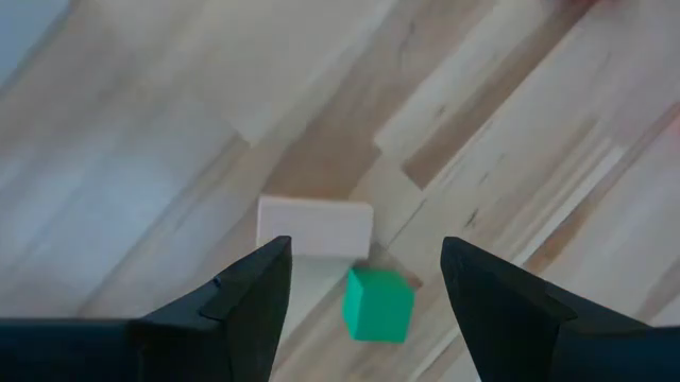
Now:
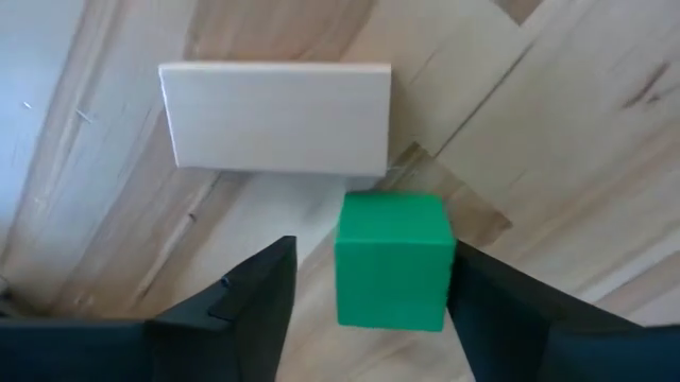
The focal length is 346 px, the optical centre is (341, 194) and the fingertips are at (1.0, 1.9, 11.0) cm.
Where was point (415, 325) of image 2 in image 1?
[391, 337]
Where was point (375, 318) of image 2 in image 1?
[372, 333]
